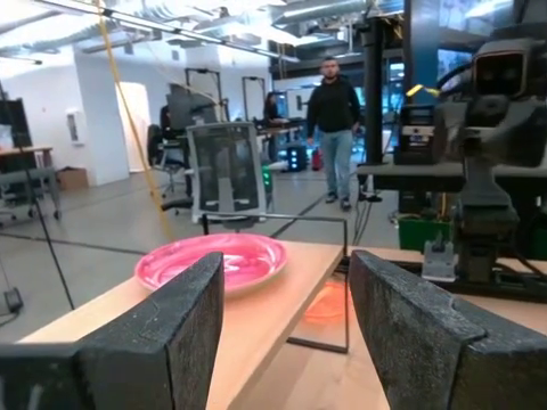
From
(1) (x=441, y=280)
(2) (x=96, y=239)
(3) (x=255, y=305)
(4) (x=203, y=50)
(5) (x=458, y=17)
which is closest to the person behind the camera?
(3) (x=255, y=305)

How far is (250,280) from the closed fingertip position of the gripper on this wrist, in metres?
0.243

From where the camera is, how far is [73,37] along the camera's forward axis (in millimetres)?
5220

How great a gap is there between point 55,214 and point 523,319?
481.4 cm

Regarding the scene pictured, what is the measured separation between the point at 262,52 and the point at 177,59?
129.7cm

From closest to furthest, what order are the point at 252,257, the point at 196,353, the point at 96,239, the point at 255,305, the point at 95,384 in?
1. the point at 95,384
2. the point at 196,353
3. the point at 255,305
4. the point at 252,257
5. the point at 96,239

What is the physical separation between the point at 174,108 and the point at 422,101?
3.447m

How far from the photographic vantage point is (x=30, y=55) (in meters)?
5.298

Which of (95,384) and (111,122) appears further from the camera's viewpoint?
(111,122)

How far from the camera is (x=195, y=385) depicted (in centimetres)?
7.4

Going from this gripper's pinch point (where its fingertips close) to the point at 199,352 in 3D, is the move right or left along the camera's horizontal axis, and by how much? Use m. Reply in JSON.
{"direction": "left", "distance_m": 0.020}

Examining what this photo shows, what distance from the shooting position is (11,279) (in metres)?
2.680

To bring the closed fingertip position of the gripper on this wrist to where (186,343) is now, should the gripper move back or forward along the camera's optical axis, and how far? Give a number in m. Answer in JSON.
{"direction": "back", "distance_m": 0.043}

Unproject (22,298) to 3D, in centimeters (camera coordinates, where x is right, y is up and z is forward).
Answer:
(-166.5, -62.2, 233.7)

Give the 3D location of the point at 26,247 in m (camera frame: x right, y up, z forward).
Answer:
(-2.348, -0.405, 3.366)

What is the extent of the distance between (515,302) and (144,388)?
672mm

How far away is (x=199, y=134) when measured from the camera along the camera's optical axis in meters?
2.402

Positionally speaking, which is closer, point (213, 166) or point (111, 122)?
point (213, 166)

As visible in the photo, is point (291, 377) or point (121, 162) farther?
point (121, 162)

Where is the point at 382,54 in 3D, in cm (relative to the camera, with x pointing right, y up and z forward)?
(28.8, 40.2, 99.6)

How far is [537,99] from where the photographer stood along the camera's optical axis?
36.6 centimetres

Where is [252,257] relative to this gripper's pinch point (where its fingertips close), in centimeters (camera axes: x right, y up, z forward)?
(-2.9, -3.9, 29.9)

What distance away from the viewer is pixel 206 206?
2.466 meters

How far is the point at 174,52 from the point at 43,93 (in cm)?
211.9

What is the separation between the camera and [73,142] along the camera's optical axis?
5604 mm

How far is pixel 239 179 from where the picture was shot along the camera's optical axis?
7.882 ft

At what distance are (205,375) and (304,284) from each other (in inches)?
10.95
